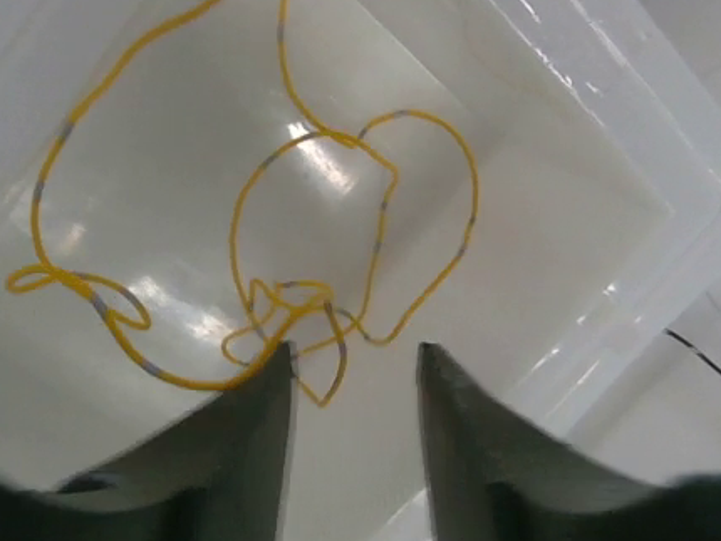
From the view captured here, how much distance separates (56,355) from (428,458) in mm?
118

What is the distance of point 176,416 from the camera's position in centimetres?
20.6

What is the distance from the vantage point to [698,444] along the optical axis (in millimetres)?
276

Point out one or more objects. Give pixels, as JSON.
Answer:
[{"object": "yellow cable", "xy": [473, 195]}]

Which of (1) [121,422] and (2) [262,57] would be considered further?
(1) [121,422]

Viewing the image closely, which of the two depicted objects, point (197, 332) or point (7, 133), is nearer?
point (7, 133)

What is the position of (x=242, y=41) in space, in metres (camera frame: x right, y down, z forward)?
(-0.031, -0.059, 0.171)

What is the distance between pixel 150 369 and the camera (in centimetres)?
19.8

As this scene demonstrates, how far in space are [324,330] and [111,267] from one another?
66 millimetres

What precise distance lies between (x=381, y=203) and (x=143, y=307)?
0.076 meters

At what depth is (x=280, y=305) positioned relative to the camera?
20.0 centimetres

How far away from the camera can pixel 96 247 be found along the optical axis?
0.594ft

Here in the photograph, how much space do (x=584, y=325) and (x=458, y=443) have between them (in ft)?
0.196

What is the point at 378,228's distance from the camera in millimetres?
198

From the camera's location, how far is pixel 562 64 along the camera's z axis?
0.380 ft

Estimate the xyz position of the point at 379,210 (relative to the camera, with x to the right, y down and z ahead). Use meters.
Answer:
(0.006, -0.018, 0.196)

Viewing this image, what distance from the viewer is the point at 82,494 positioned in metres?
0.066

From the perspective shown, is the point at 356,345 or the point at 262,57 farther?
the point at 356,345
